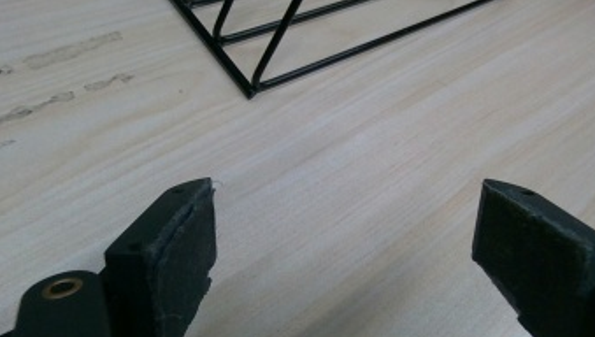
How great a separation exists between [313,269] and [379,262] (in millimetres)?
25

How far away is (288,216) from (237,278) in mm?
29

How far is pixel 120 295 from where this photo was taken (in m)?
0.063

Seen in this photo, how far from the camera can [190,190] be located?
85 mm

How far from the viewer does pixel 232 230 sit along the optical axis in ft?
0.452

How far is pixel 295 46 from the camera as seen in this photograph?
19.3cm

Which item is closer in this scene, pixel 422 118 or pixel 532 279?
pixel 532 279

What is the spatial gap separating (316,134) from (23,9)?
14.7cm

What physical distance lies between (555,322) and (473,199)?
0.310 ft

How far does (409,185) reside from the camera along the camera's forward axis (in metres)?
0.158

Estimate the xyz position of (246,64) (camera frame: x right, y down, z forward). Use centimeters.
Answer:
(-2.4, -4.9, 18.2)

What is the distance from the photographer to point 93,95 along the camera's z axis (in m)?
0.161

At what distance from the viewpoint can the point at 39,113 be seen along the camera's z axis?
15.3 cm

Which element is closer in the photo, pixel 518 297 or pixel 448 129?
pixel 518 297

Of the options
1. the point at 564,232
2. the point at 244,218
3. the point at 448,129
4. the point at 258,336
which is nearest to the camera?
the point at 564,232

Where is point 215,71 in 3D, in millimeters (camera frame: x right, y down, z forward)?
(-38, -44, 177)

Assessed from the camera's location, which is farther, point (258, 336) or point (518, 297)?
point (258, 336)

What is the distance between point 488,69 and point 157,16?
0.175 meters

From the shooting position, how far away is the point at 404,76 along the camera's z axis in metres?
0.193

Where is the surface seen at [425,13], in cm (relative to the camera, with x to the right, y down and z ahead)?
(7.6, -9.2, 22.4)

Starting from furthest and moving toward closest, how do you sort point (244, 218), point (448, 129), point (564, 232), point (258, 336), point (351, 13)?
point (351, 13)
point (448, 129)
point (244, 218)
point (258, 336)
point (564, 232)

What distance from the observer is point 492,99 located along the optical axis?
7.61 inches

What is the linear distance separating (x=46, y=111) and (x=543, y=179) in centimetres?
21.4
